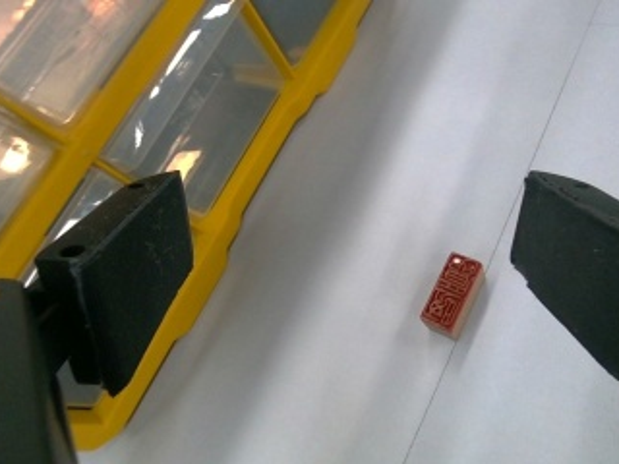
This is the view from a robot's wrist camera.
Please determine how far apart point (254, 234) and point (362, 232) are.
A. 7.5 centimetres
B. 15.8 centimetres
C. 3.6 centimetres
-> A.
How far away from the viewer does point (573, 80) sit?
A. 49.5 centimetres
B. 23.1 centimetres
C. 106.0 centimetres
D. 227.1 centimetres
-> B.
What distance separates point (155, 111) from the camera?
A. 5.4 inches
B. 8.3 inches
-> B.
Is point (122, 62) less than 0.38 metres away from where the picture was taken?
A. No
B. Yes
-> B.
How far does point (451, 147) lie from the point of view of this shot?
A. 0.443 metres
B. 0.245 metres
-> B.
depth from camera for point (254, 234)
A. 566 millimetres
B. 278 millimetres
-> B.
